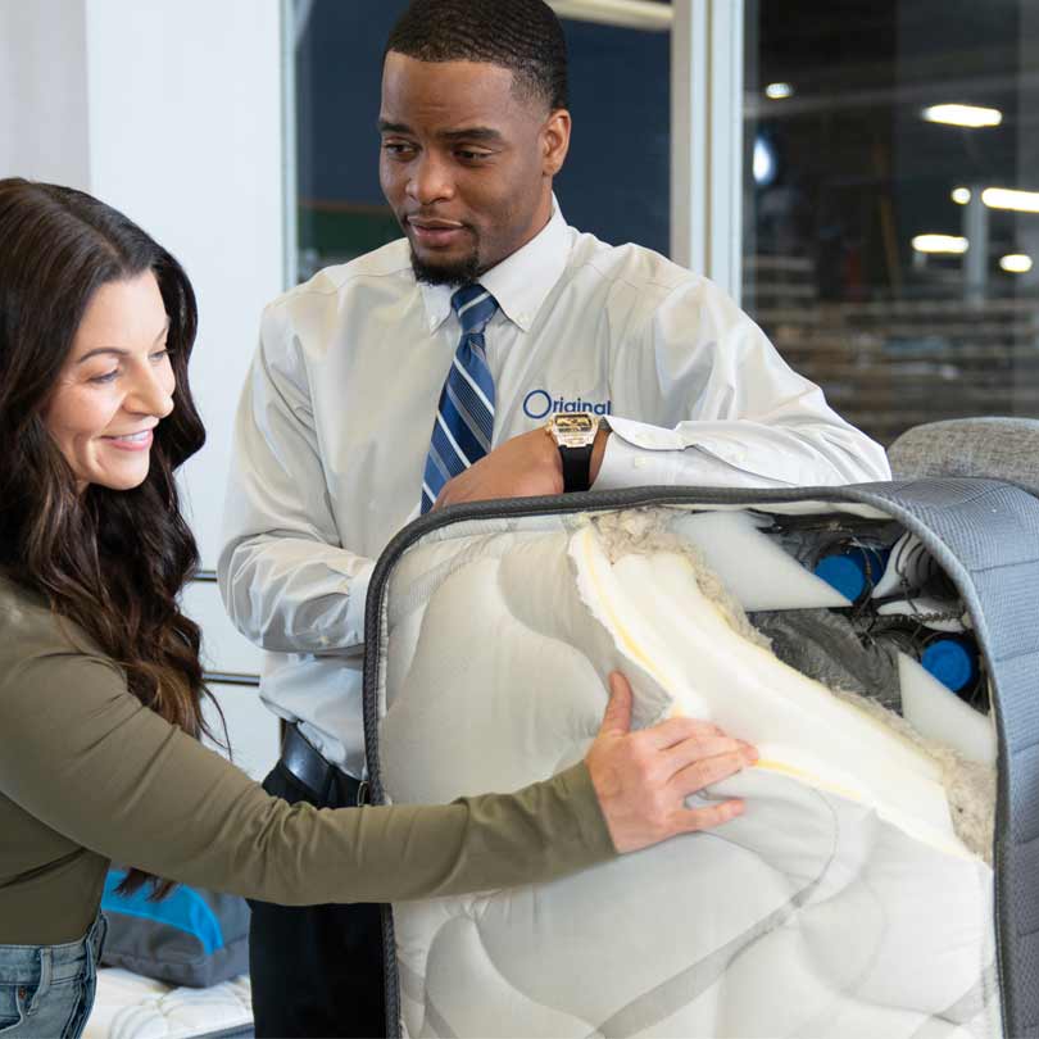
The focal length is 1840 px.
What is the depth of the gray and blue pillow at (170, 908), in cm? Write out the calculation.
Edges: (106, 882), (223, 932)
Real span ~ 16.3 cm
Span in pixels = sqrt((223 - 106)**2 + (932 - 882)**2) = 127 px
Distance = focal length * real span / span in pixels = 1840 * 16.3 / 127 = 236.2 cm
